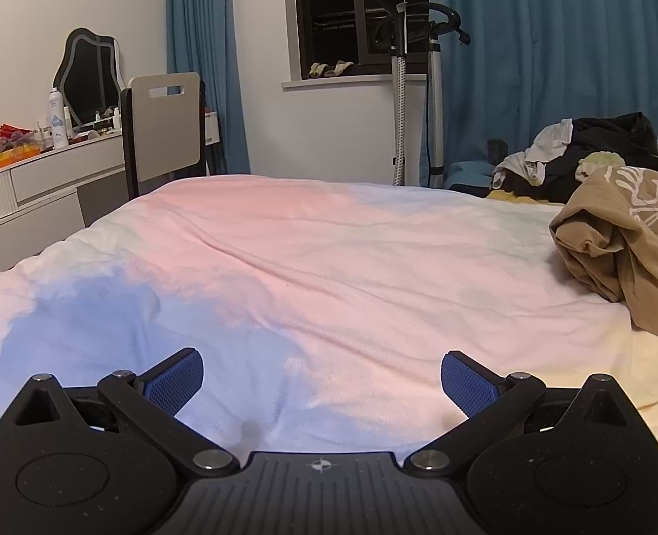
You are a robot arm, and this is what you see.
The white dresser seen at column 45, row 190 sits 37.0 inches from the camera.
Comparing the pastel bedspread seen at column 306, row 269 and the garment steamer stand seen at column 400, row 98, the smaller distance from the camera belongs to the pastel bedspread.
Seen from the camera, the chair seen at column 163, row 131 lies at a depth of 42.3 inches.
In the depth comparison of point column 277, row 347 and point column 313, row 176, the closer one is point column 277, row 347.
